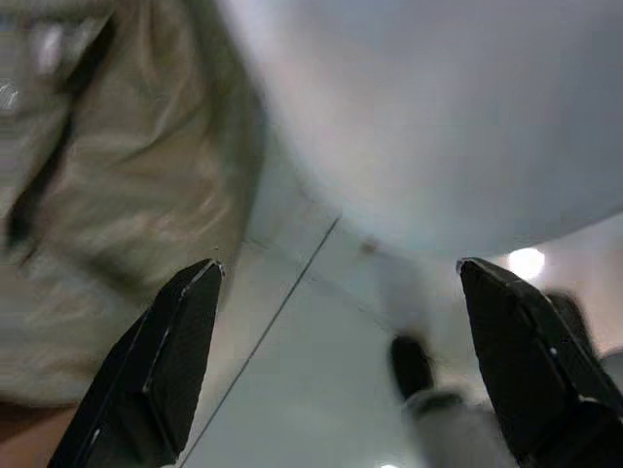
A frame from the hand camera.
Range to point 160,370? Measure in m. Tell me briefly.
=> Around 0.070 m.
Report the depth difference of point 354,275 with respect to point 116,80. Measure in m. Answer in a sentence.
=> Point 354,275 sits 0.308 m further back.
Point 169,210 nearer to the lens than point 387,359? Write 1 for yes and 0 for no.
=> 1
Is point 55,269 nearer the camera than point 138,378 is? Write 1 for yes and 0 for no.
=> 0
I'm wondering how far point 169,210 is from point 55,269. Measure in m. Answer in a sentence.
=> That's roughly 0.116 m.
